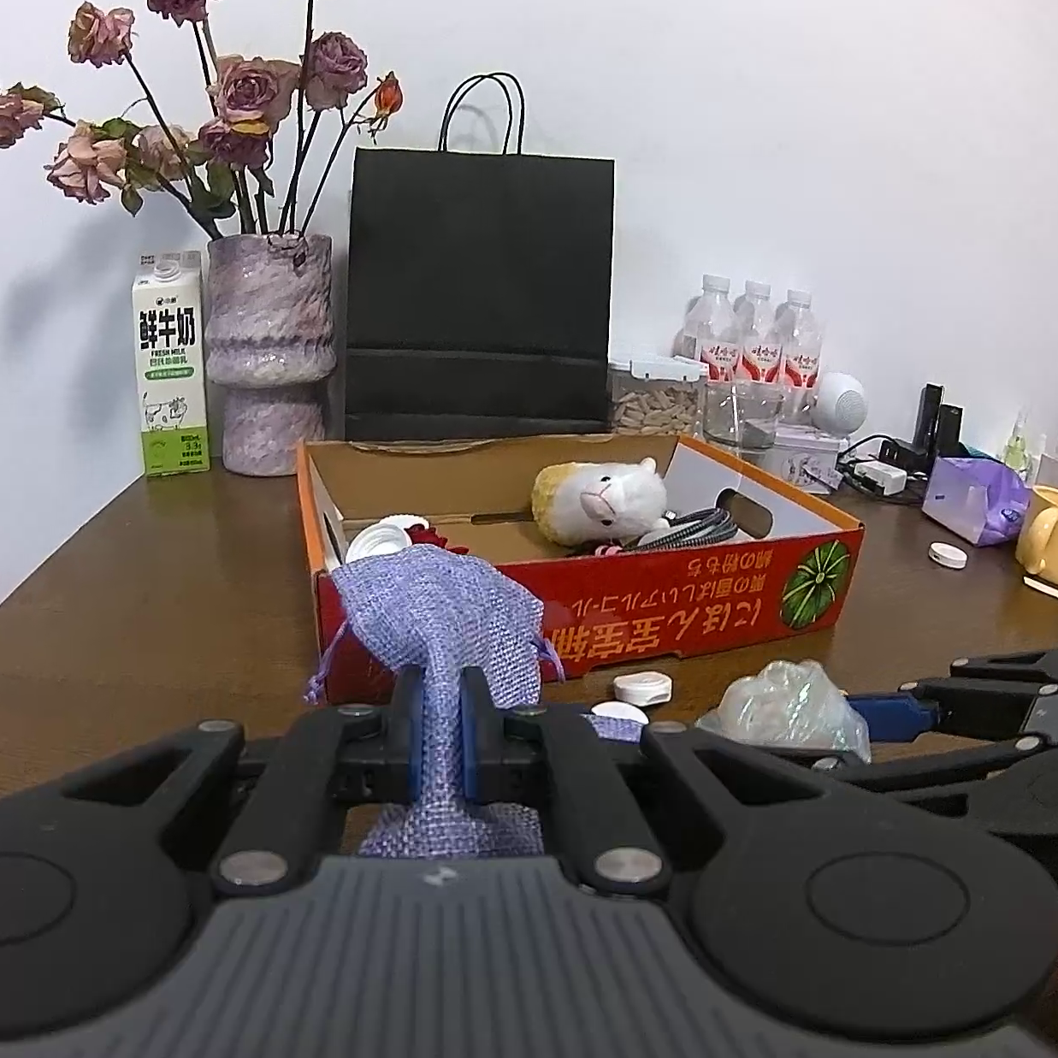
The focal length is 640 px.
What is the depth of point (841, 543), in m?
0.329
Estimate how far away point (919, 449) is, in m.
0.718
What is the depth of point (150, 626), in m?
0.352
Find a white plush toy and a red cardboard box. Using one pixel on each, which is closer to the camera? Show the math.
White plush toy: at (578, 501), depth ~ 40.9 cm
Red cardboard box: at (778, 582), depth ~ 32.5 cm
Compare the depths: 32.5 < 40.9
Closer: red cardboard box
